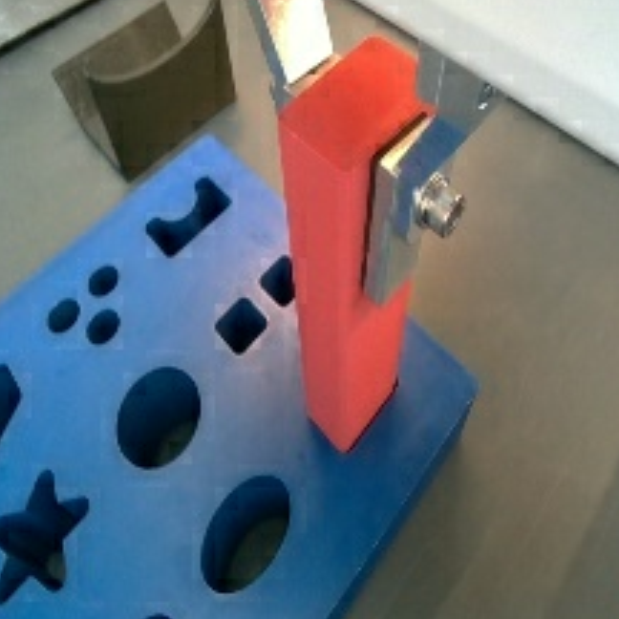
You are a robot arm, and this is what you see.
From where this photo was taken, how far away is the spot at pixel (245, 362)? I need it in cm.
Answer: 24.1 centimeters
In this picture, how far from the camera is the spot at pixel (371, 425)? I need it in cm.
Answer: 22.1 centimeters
Quick one: depth of the spot at pixel (75, 454)? I need it in cm.
Answer: 22.2 centimeters
Which of the two, the spot at pixel (388, 437) or the spot at pixel (21, 144), is further from the camera?
Answer: the spot at pixel (21, 144)
Please tell me whether the spot at pixel (136, 35) or the spot at pixel (78, 451) is farther from the camera.
Answer: the spot at pixel (136, 35)
